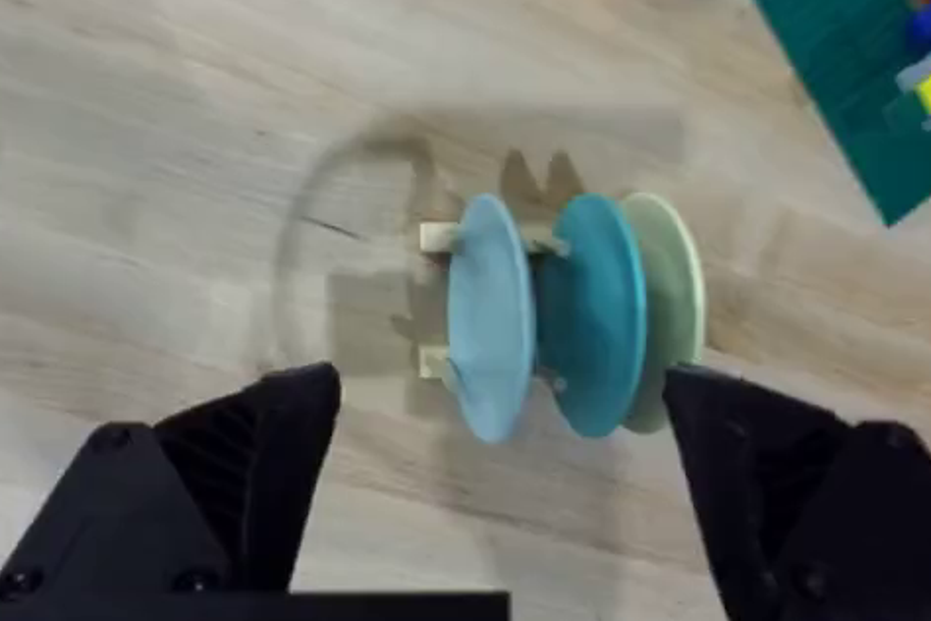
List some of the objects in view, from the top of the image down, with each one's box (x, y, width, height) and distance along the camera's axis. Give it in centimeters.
- light green plate: [623, 193, 82, 241]; 30.3 cm
- light blue plate: [448, 195, 88, 247]; 32.1 cm
- light blue plate: [538, 195, 110, 243]; 31.9 cm

